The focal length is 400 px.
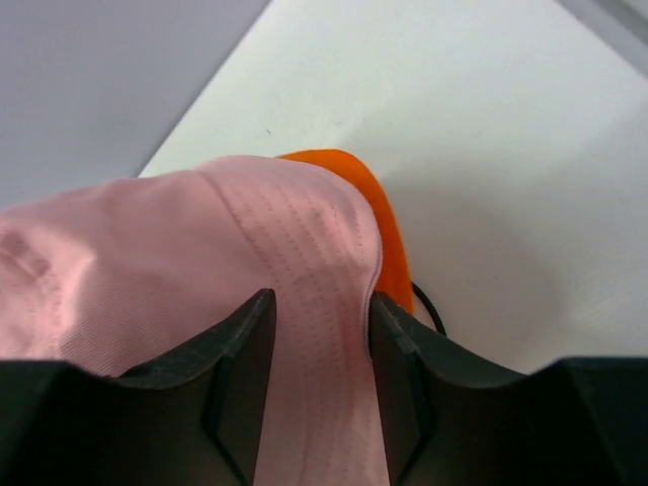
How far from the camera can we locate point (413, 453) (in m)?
0.08

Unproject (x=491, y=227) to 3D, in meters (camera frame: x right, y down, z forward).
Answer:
(0.111, -0.009, 0.260)

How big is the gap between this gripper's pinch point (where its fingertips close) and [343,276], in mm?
21

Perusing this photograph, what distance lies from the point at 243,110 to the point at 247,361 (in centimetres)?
43.4

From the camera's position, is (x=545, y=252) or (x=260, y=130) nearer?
(x=545, y=252)

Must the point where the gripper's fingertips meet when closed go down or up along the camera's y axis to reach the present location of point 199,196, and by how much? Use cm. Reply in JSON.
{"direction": "up", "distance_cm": 3.8}

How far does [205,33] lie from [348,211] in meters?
0.46

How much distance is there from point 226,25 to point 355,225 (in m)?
0.47

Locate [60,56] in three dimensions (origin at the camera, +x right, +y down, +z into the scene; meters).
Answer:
(-0.323, -0.229, 0.487)

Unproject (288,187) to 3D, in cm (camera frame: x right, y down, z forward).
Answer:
(-1.5, -2.4, 17.6)

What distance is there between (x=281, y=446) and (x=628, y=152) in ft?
0.77

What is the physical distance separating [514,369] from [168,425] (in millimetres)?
230

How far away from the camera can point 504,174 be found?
10.28 inches

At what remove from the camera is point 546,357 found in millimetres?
225

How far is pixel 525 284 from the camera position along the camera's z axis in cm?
23.9

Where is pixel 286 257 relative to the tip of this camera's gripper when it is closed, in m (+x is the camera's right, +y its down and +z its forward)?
(-0.012, -0.012, 0.016)

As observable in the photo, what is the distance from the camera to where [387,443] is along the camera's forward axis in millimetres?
110

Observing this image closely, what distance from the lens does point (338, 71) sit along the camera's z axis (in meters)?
0.39

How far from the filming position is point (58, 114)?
0.55m

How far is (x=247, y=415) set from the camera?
0.339ft

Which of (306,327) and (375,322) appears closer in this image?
(375,322)

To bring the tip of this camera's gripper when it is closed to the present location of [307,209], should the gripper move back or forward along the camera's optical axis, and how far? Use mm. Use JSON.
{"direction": "forward", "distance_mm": 21}

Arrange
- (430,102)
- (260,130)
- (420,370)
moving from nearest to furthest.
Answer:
(420,370), (430,102), (260,130)

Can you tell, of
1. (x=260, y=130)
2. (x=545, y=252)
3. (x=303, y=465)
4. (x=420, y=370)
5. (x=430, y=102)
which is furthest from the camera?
(x=260, y=130)

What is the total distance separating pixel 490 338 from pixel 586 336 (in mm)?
51

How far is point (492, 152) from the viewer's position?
0.885ft
